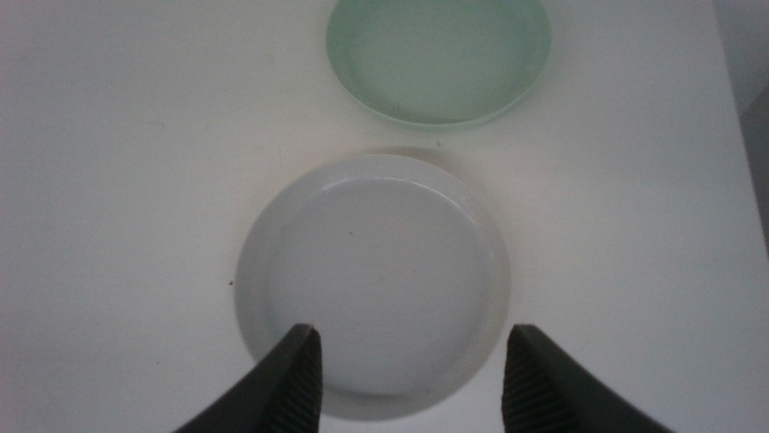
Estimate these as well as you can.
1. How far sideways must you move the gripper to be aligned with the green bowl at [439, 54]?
0.037 metres right.
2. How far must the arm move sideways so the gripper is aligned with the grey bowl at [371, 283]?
0.017 metres left.
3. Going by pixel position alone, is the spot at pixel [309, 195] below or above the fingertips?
Above.
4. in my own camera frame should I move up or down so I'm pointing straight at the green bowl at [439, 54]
Up.
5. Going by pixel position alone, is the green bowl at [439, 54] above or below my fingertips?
Above.
